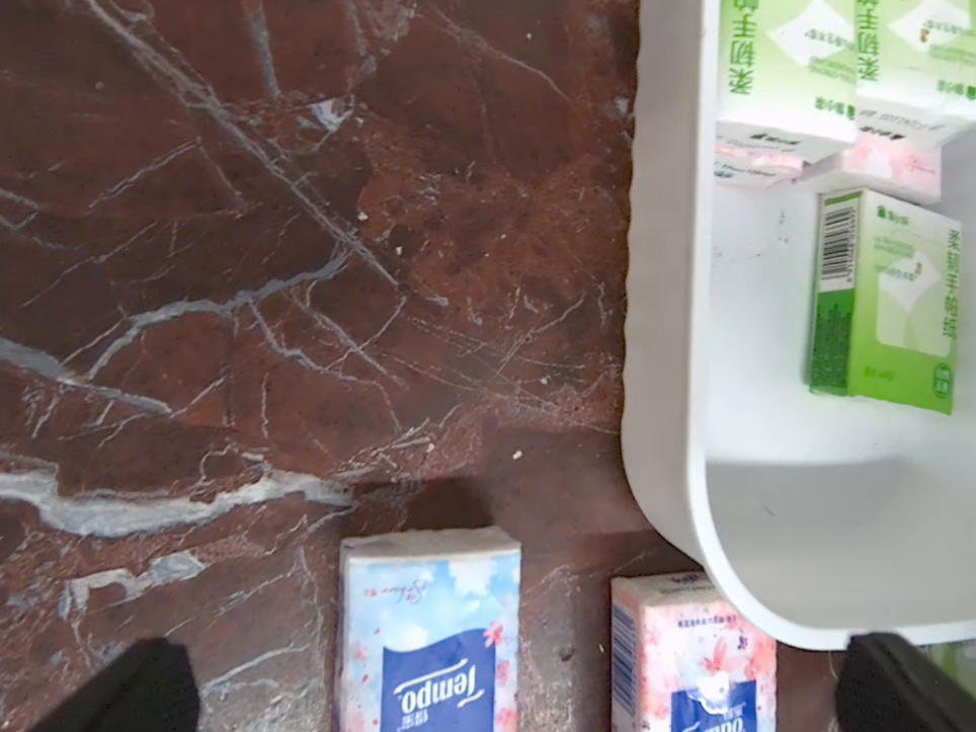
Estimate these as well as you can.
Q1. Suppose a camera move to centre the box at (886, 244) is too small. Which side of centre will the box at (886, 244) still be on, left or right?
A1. Right.

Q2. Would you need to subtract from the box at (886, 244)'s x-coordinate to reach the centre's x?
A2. Yes.

